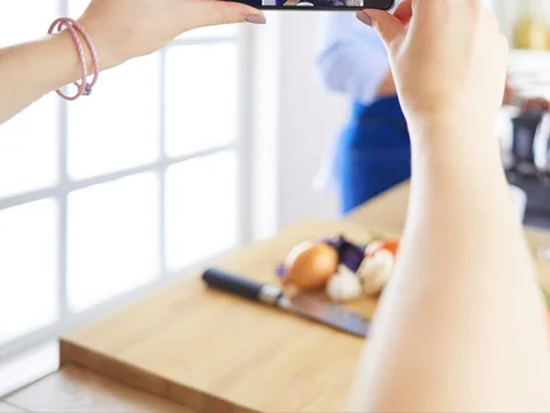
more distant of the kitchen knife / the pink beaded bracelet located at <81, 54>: kitchen knife
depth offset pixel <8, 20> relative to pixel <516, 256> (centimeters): 106.4
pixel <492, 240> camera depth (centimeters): 82.2
